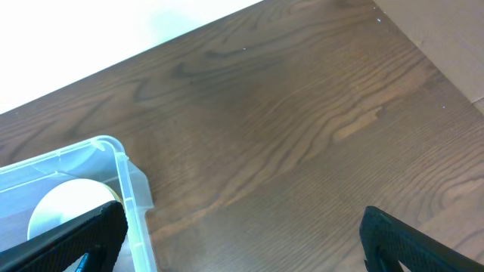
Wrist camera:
The sideways correction needed to align the end effector with the container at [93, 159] is 7.7 in to the left.
Looking down the gripper's axis, the fingertips are behind the container by 8.1 in.
